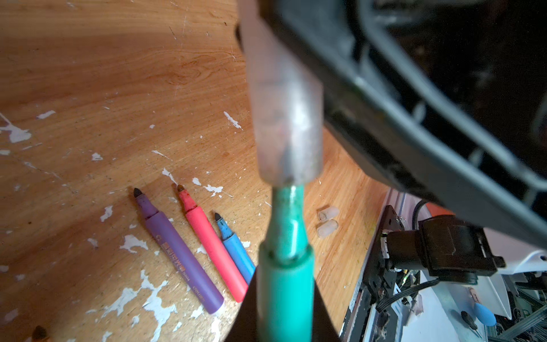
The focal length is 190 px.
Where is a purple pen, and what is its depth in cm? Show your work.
Position in the image: (160, 227)
Edge pixels: (134, 191), (220, 309)
Size in pixels = sqrt((220 - 134)^2 + (309 - 191)^2) = 146 px
True size: about 11.8 cm
Depth = focal length * true size / size in pixels = 190 * 11.8 / 146 = 15.4 cm
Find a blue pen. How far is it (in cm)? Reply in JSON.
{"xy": [230, 240], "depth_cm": 19.1}
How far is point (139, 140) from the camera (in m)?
0.180
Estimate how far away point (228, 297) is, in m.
0.185
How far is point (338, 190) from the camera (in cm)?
34.5
